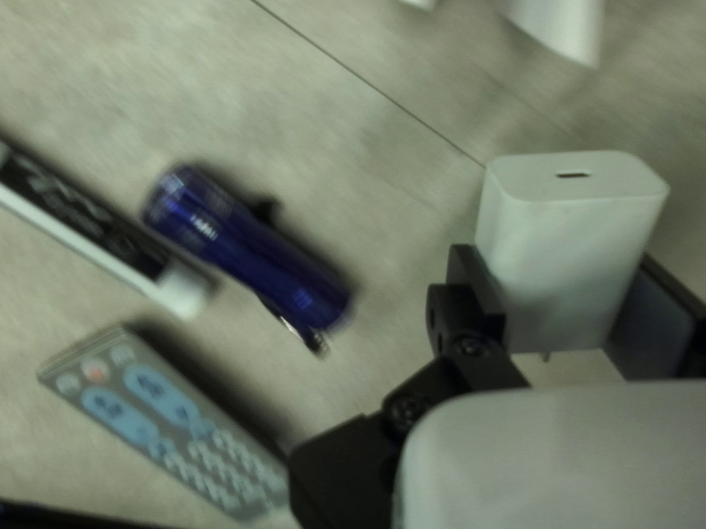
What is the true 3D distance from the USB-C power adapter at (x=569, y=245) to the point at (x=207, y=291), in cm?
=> 13.1cm
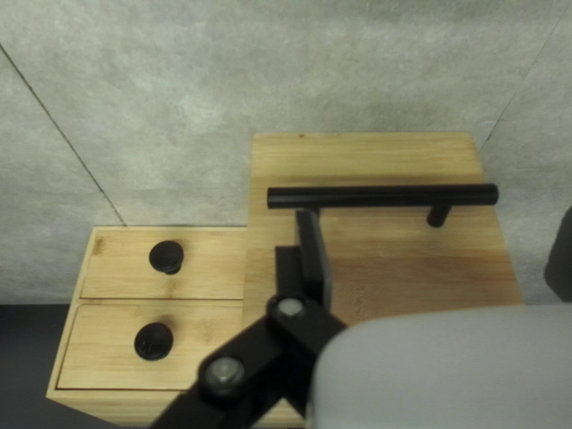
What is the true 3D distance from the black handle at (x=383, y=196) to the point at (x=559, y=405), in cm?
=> 18.5cm
